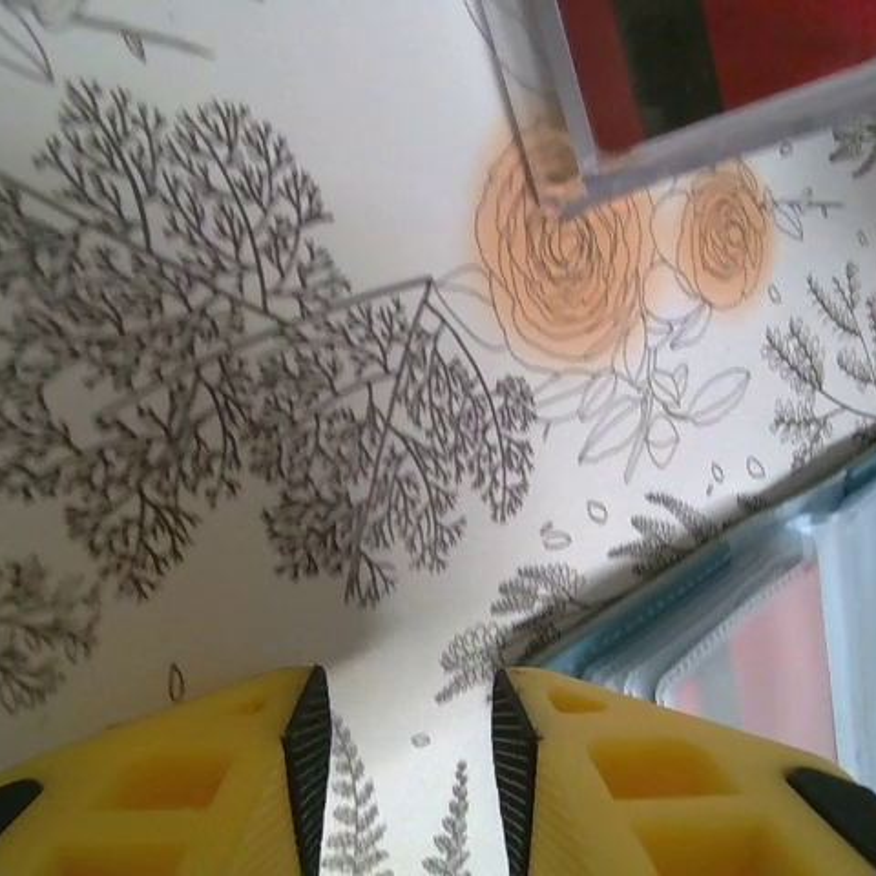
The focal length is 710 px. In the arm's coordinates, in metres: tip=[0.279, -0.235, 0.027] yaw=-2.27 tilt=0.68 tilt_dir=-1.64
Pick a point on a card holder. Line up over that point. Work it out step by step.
Card holder: pixel (814, 630)
Where the gripper would land: (367, 669)
Offset right in the image ≈ 0.103 m
Offset up in the image ≈ -0.012 m, after correcting for the viewing angle (in raw pixels, the point is above the landing spot)
Image right, in the arm's axes = (cos(yaw), sin(yaw)) = (cos(-2.27), sin(-2.27)) = (-0.644, -0.765)
Image up, in the arm's axes = (-sin(yaw), cos(yaw)) = (0.765, -0.644)
Move = offset right × image right + offset up × image up = 0.103 × (-0.644, -0.765) + (-0.012) × (0.765, -0.644) = (-0.076, -0.071) m
Target = tip + move = (0.279, -0.235) + (-0.076, -0.071) = (0.203, -0.306) m
Distance to move = √((-0.076)² + (-0.071)²) = 0.104 m
Already lined up (within 0.02 m)? 0.104 ≥ 0.02, so no
